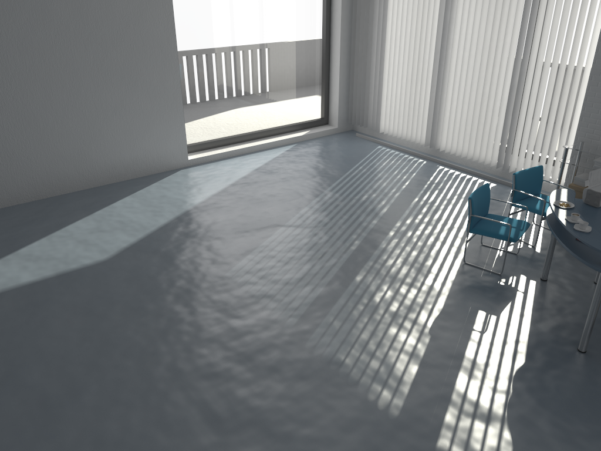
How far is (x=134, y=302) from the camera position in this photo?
15.3 feet

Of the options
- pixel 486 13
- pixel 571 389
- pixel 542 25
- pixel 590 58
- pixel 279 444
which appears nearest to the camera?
pixel 279 444

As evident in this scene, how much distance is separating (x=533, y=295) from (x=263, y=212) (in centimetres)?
317

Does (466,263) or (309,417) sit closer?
(309,417)

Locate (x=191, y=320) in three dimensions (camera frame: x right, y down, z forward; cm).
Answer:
(-92, 80, 442)

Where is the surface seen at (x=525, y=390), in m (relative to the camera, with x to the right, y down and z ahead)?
(1.59, 1.16, 3.67)

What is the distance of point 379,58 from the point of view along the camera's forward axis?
28.4 feet

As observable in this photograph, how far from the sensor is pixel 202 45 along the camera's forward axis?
7758 mm

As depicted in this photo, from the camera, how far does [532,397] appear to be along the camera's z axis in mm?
3614

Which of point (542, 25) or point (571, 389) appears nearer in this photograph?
point (571, 389)

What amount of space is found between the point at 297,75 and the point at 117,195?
3.86m

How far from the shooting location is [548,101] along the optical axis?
658cm

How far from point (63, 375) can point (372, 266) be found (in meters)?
2.92

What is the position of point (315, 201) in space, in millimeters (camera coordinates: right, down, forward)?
(193, -315, 6724)

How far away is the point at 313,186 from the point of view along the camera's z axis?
283 inches

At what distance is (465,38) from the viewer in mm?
7186

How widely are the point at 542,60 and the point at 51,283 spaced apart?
20.4 ft

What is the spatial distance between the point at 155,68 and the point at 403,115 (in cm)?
391

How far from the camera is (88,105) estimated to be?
6747mm

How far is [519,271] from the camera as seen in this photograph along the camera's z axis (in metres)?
5.14

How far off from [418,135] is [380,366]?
5.30m

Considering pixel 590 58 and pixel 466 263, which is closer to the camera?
pixel 466 263

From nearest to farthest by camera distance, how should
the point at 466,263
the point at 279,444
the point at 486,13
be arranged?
the point at 279,444, the point at 466,263, the point at 486,13
